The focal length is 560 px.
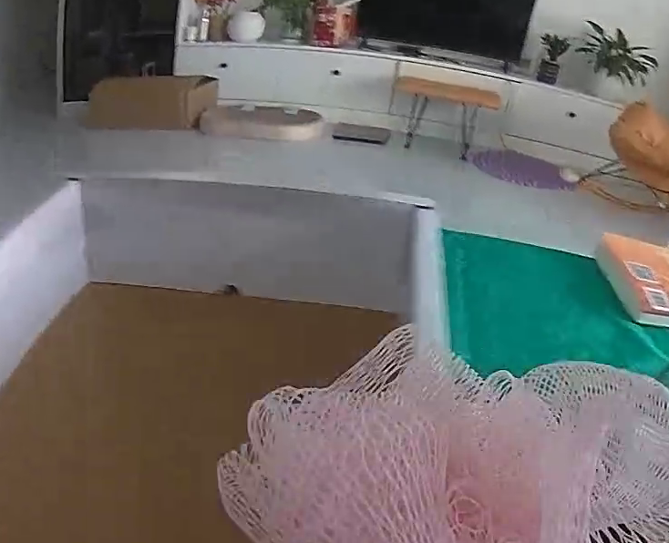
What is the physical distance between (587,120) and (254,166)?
62.75 inches

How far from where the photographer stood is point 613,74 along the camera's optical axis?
8.071ft

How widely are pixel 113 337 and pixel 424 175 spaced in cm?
198.0

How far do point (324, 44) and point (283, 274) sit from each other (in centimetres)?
249.5

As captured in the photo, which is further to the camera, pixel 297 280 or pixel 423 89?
pixel 423 89

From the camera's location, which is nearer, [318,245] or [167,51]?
[318,245]

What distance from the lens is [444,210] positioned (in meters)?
1.993

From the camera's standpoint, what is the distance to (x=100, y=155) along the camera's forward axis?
2335 millimetres

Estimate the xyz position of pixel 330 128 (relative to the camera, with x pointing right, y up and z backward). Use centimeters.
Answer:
(-4.4, 69.3, -269.0)

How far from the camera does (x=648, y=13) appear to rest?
91.59 inches

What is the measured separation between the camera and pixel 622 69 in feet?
8.021

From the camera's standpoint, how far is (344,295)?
0.451 m

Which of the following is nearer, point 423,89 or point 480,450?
point 480,450

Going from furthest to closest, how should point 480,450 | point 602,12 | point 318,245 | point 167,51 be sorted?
point 167,51 → point 602,12 → point 318,245 → point 480,450

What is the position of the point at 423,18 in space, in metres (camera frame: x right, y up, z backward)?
(0.360, 1.275, -2.594)

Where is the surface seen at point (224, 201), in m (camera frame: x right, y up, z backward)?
(-0.085, 0.055, -0.427)

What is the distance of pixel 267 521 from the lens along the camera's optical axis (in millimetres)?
100

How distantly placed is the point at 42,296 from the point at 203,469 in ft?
0.682

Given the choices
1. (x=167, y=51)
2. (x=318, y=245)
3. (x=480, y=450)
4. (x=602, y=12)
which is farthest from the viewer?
(x=167, y=51)

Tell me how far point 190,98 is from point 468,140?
1327 millimetres

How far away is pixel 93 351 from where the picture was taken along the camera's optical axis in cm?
39.5

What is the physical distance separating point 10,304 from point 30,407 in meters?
0.076

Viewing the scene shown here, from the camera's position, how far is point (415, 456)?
0.101 metres
